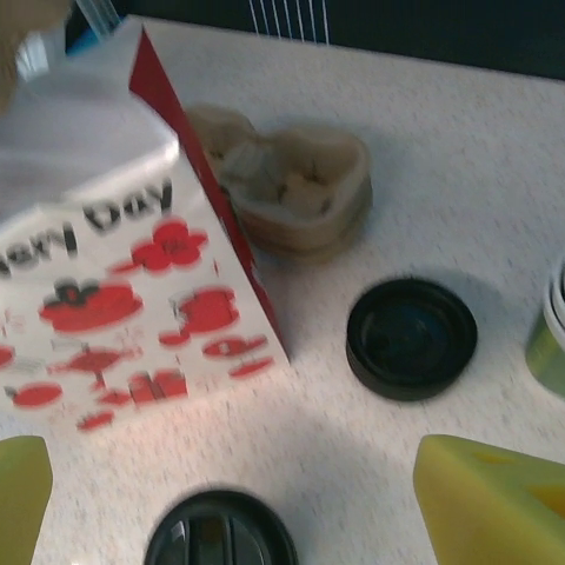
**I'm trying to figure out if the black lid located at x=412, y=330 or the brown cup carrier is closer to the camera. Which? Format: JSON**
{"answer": "black lid"}

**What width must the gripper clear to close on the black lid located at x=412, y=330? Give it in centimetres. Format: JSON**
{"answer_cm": 8.5}

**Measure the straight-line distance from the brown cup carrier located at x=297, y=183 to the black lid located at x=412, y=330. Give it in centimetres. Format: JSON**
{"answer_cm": 16.8}

